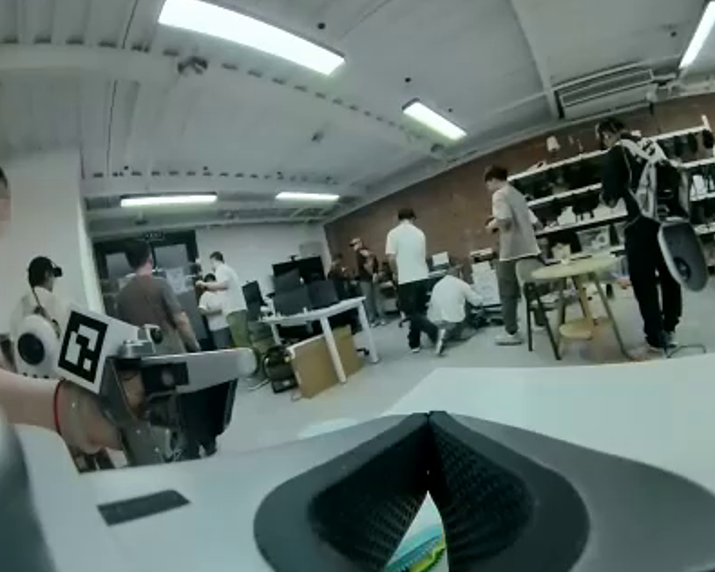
At what distance from the camera does the point at (438, 324) appear (metres)? Round it. Number only. 2.9
Depth estimate for the point at (415, 245), please. Give it in metres. Round it. Number only. 2.9
Relative to the camera, is the point at (607, 386) nearer than the point at (381, 95)? (Y/N) Y
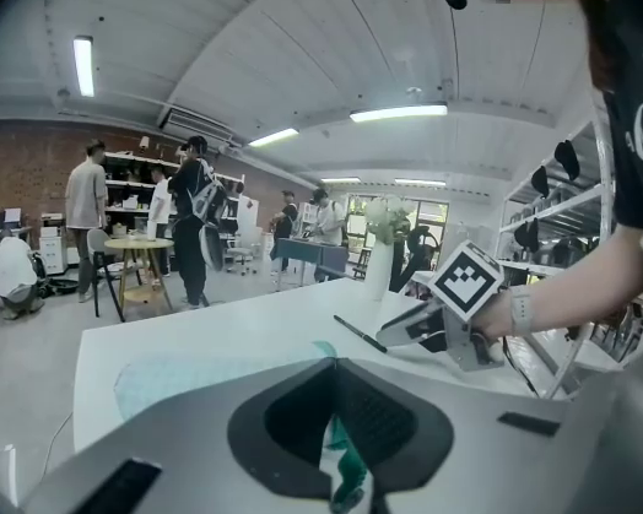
At what distance from the camera does the point at (470, 217) appear (metres)? Round it. Number only. 4.2
Depth estimate for the point at (264, 198), please. Give it in metres. Round it. Number only. 4.7
Relative to the camera, is the point at (384, 241) nearer than the point at (415, 282)? (Y/N) Y
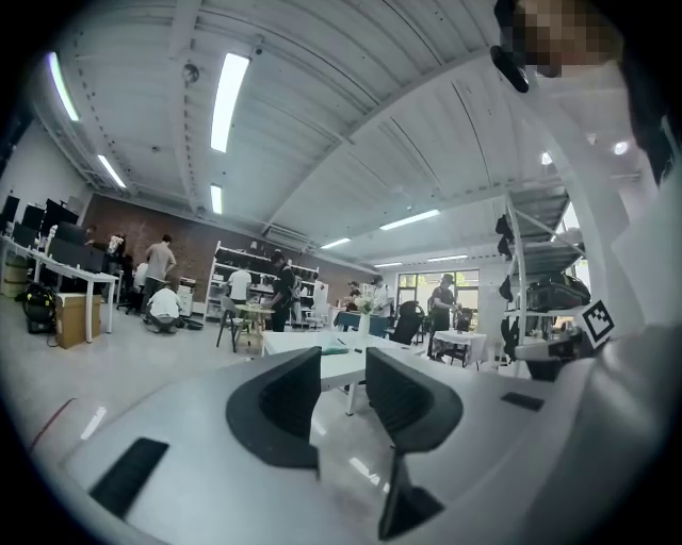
At what distance from the camera does the point at (484, 274) appear (metres)? Round it. Number only. 4.3
Depth estimate for the point at (242, 352), please. Give it in metres. Round it. Number only. 2.1
Relative to the camera, is the point at (346, 230) nearer than the point at (370, 341)? (Y/N) N
